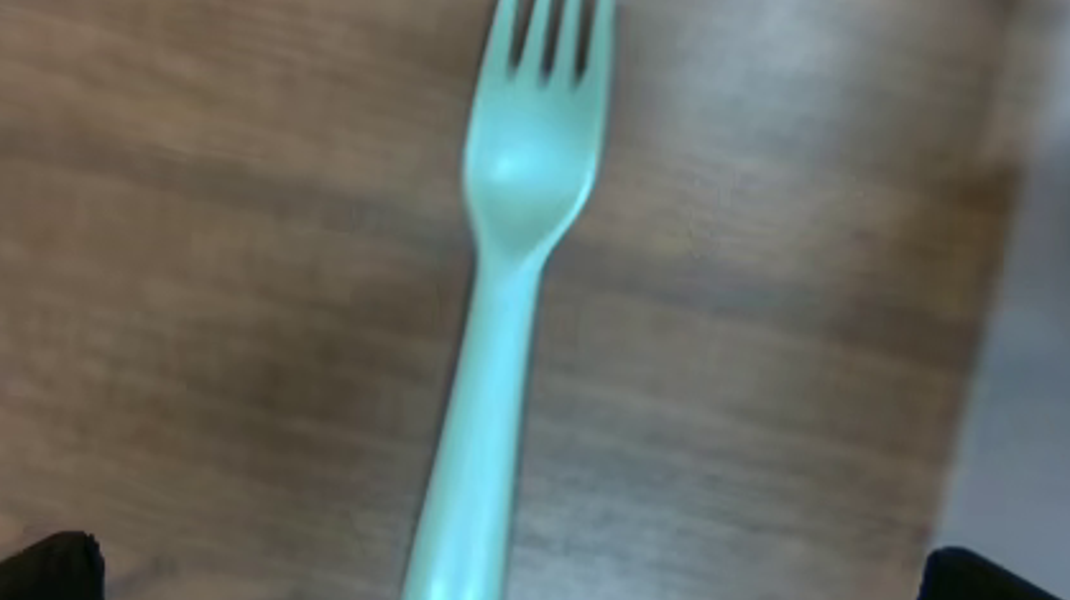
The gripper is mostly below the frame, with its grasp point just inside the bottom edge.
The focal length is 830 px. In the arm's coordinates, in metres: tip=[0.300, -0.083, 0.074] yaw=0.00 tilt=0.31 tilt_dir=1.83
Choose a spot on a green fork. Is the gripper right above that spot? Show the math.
Green fork: at (540, 116)
Where the gripper would land: (543, 387)
Error right in the picture ≈ -0.002 m
Error up in the picture ≈ 0.055 m
Picture right, in the arm's axes = (cos(yaw), sin(yaw)) = (cos(0.00), sin(0.00)) = (1.000, 0.000)
Picture up, in the arm's axes = (-sin(yaw), cos(yaw)) = (0.000, 1.000)
Move = error right * picture right + error up * picture up = -0.002 * (1.000, 0.000) + 0.055 * (0.000, 1.000) = (-0.002, 0.055) m
Target = tip + move = (0.300, -0.083) + (-0.002, 0.055) = (0.298, -0.028) m
Distance to move = sqrt((-0.002)^2 + 0.055^2) = 0.055 m
Lined up (within 0.02 m)? 0.055 >= 0.02, so no
